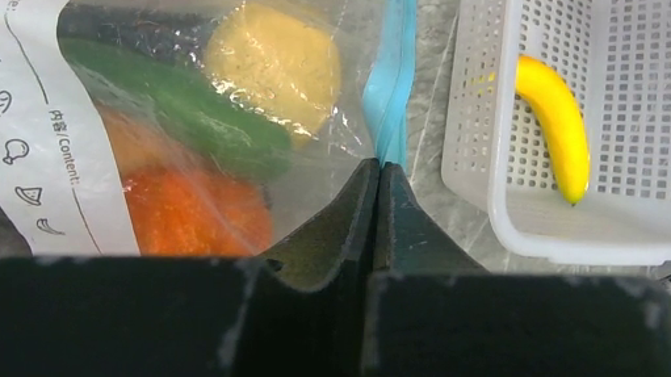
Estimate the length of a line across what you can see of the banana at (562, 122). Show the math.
Physical size ≈ 3.6 cm
Endpoints: (543, 131), (581, 115)
Size in pixels = √((581 − 543)² + (131 − 115)²) = 41 px
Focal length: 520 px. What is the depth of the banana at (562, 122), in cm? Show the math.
Depth = focal length × physical size / size in pixels = 520 × 3.6 / 41 = 45.7 cm
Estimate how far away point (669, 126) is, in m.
0.482
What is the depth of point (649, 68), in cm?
50.5
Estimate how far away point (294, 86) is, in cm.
26.3
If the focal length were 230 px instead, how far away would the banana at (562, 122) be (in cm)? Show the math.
Depth = focal length × physical size / size in pixels = 230 × 3.6 / 41 = 20.2 cm
